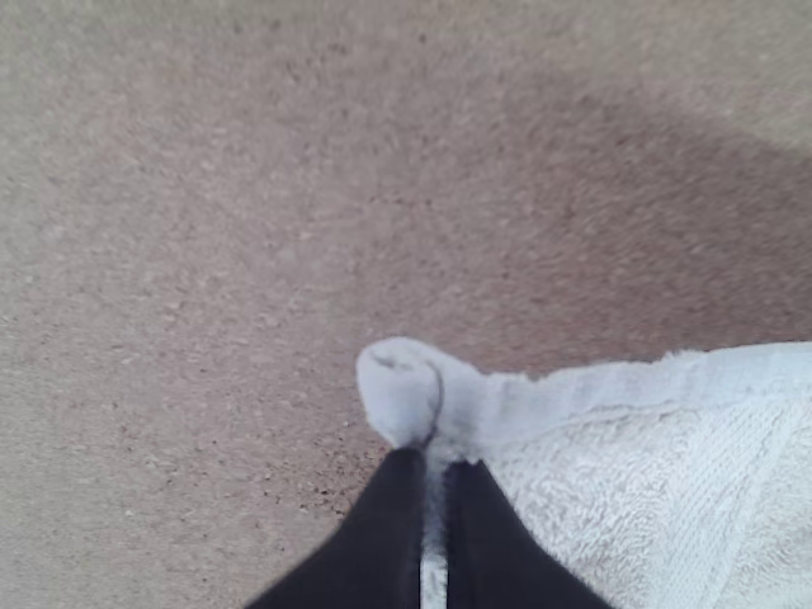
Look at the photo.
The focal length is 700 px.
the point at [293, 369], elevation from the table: 0.0cm
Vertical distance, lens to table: 12.8cm
